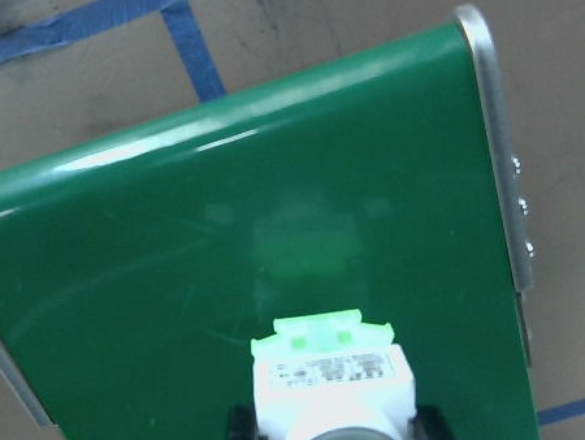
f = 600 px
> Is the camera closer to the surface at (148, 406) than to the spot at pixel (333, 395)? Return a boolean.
false
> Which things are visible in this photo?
A green conveyor-like surface with metal side rails and bolts, a white device with a label and pale green parts, and blue tape on the floor are visible.
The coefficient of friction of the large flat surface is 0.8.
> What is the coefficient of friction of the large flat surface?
The coefficient of friction of the large flat surface is 0.8.
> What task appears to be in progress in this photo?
Positioning a gripper over a conveyor
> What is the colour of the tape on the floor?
Blue
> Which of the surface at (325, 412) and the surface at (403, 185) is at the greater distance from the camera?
the surface at (403, 185)
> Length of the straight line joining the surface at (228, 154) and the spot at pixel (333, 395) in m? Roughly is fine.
about 0.07 metres
